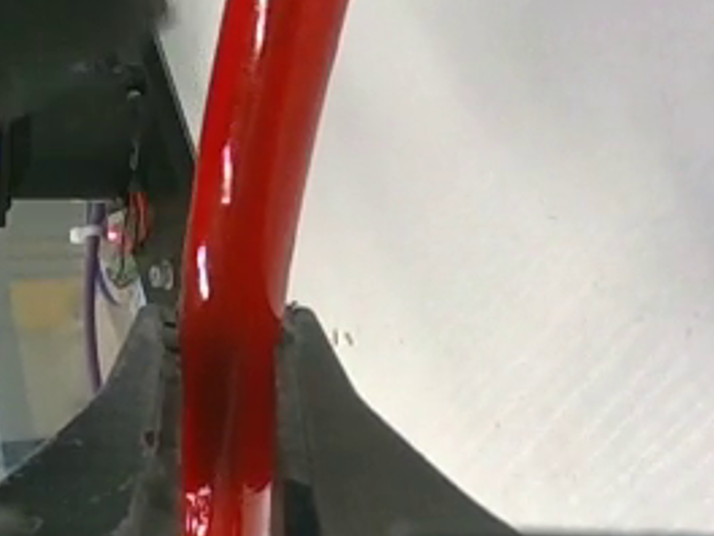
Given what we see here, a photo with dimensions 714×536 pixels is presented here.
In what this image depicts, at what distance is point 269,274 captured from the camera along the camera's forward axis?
119 mm

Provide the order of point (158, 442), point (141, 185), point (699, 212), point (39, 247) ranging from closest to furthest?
point (158, 442) → point (699, 212) → point (141, 185) → point (39, 247)

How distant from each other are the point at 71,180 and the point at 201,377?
0.377 m

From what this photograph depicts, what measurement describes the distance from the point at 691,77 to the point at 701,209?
27 millimetres

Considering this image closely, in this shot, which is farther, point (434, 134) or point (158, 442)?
point (434, 134)

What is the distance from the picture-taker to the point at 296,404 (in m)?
0.104

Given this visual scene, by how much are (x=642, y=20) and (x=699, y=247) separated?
0.165ft

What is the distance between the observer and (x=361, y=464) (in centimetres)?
8.9

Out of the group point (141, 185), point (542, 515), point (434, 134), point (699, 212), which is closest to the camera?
point (699, 212)

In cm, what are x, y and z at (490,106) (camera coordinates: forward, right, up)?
(27.5, 3.4, 4.2)

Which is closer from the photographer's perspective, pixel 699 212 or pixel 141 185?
pixel 699 212

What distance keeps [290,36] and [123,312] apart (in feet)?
1.480

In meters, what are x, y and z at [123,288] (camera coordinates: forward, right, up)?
(0.532, -0.120, -0.010)

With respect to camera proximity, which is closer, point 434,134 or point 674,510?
point 674,510

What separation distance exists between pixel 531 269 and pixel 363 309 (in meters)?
0.081

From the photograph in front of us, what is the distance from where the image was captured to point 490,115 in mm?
276

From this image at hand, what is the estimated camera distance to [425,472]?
3.53 inches

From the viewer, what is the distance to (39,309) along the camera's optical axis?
0.948 meters

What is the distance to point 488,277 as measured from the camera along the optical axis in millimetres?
279

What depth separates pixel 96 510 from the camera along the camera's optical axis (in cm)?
7.6

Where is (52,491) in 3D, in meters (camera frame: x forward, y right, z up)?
(0.081, -0.024, -0.017)

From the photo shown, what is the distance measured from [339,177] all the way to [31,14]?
0.204 m

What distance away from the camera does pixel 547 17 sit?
0.840 ft
